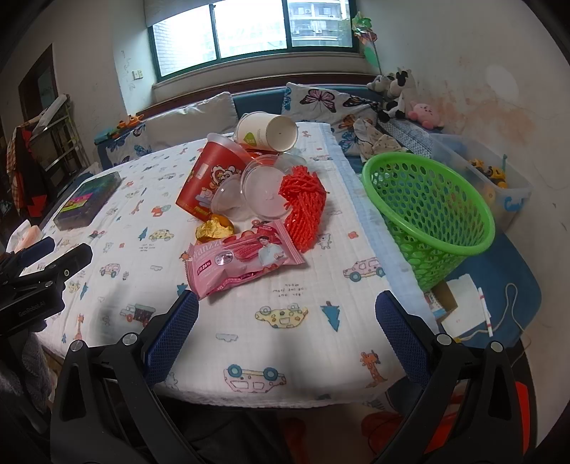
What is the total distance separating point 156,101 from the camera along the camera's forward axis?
5.341 ft

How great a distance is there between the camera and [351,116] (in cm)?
114.7

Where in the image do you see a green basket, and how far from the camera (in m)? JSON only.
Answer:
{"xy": [431, 211], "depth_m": 0.442}

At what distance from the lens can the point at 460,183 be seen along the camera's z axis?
353 mm

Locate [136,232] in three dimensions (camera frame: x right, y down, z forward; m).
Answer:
(-0.270, 0.003, 0.329)

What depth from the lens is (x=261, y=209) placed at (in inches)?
11.82

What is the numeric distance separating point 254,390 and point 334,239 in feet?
0.644

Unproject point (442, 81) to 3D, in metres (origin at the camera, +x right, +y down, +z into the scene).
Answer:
(0.857, -0.817, 0.760)

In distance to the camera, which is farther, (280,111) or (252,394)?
(280,111)

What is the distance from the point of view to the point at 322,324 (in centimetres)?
19.5

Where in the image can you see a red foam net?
[303,207]

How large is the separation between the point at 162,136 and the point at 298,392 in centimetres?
145.7

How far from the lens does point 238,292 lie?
23.0 cm

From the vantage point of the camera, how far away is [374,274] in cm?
22.8

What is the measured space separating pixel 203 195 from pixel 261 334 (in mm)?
197

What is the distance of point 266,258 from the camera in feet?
0.746

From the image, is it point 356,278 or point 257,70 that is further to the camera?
point 257,70

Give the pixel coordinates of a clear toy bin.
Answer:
(488, 175)

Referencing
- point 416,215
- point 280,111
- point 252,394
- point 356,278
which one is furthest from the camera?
point 280,111

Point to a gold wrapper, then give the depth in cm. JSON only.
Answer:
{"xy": [214, 228], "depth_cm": 28.4}

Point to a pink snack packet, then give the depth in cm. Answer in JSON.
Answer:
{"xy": [242, 257], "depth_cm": 22.3}

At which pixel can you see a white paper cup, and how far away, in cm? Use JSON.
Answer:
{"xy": [267, 132], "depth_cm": 27.4}

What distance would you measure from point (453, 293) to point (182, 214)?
2.270 feet
